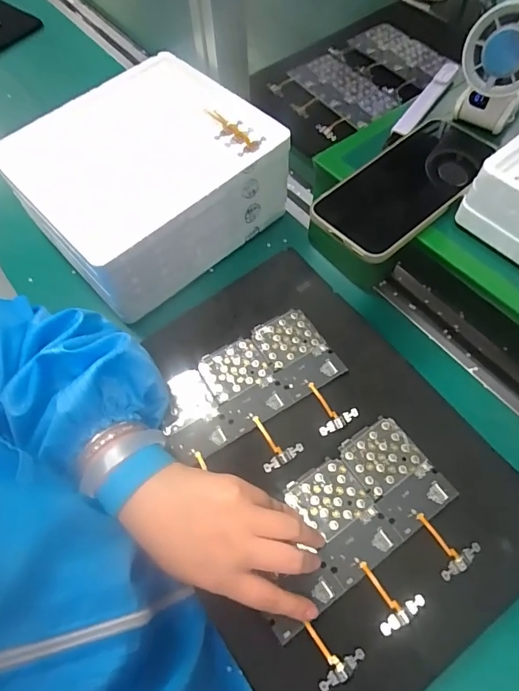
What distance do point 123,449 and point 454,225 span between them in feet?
0.98

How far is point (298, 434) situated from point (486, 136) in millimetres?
313

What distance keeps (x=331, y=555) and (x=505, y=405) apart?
0.683 ft

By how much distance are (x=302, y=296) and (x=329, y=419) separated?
0.13 m

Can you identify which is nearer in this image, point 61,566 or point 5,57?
point 61,566

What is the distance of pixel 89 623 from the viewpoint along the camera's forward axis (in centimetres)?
22.5

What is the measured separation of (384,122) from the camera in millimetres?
389

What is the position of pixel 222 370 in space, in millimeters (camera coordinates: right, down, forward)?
(-34, 22, 378)

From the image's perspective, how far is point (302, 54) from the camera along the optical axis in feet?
1.94

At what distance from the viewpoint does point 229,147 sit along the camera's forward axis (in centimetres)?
41.7

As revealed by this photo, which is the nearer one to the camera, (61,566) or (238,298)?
(61,566)

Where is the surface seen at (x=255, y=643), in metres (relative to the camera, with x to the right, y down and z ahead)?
(-0.003, 0.203, 0.287)

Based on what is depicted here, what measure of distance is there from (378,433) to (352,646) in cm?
14.9

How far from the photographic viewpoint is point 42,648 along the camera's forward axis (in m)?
0.20

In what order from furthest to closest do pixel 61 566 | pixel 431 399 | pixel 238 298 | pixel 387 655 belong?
pixel 238 298
pixel 431 399
pixel 387 655
pixel 61 566

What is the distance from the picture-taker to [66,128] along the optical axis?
0.43 m

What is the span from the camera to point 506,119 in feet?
1.21

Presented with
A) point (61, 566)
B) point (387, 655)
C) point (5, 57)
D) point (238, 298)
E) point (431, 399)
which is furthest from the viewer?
point (5, 57)

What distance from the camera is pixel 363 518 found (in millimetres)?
318

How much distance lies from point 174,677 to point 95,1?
102.1cm

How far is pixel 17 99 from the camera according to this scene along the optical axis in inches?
24.73

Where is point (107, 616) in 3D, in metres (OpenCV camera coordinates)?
(-0.084, 0.150, 0.232)

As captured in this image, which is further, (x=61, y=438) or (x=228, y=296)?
(x=228, y=296)
